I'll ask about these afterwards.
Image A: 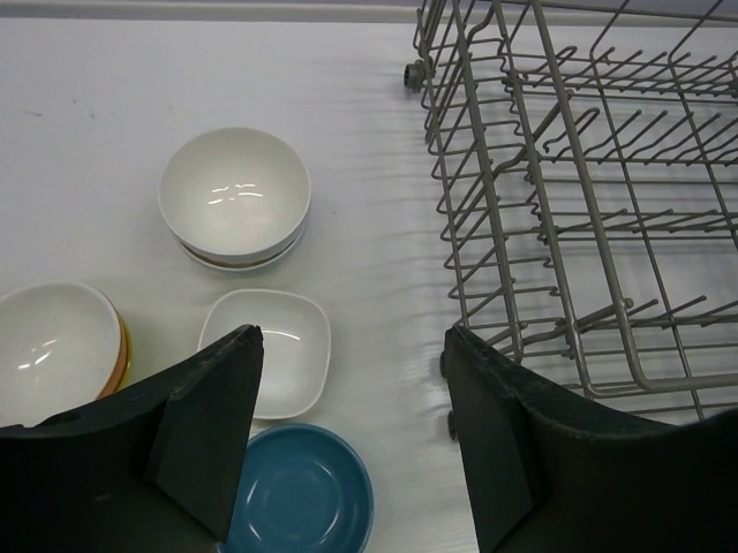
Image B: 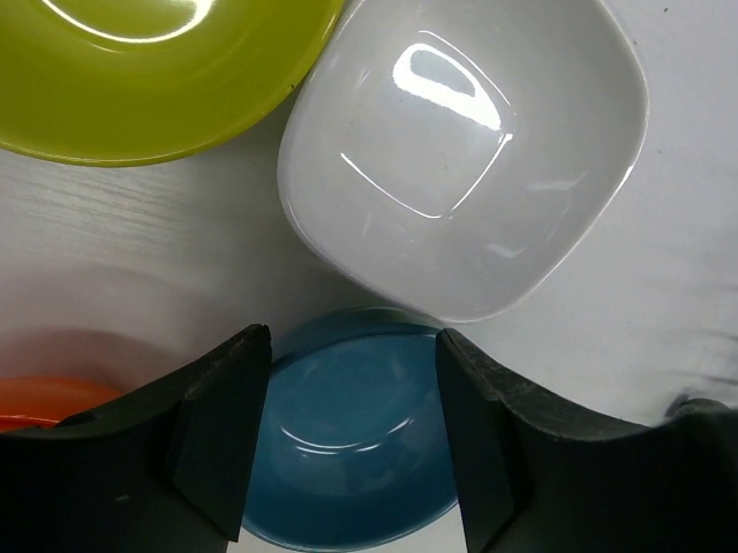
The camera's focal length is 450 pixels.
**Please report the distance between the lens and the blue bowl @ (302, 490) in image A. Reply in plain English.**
35.3 cm.

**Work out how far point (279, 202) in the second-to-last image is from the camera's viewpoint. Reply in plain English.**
The depth is 38.5 cm.

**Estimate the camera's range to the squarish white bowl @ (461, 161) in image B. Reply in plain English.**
About 17.4 cm from the camera.

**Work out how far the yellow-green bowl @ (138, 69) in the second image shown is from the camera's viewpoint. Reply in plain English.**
Around 13.0 cm.

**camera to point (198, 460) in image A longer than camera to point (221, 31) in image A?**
No

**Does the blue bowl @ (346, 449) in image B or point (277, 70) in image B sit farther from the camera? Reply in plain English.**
The more distant is the blue bowl @ (346, 449) in image B.

